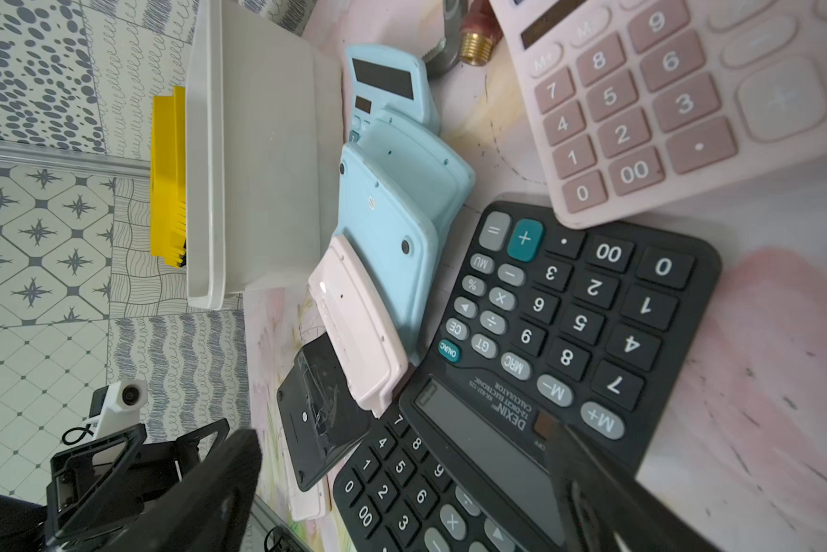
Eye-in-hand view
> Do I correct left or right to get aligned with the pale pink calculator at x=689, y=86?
I'd say right.
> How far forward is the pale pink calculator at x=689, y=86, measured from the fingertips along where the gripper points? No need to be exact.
I'd say 8 cm.
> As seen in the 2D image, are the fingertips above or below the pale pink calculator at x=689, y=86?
In the 2D image, the fingertips are below the pale pink calculator at x=689, y=86.
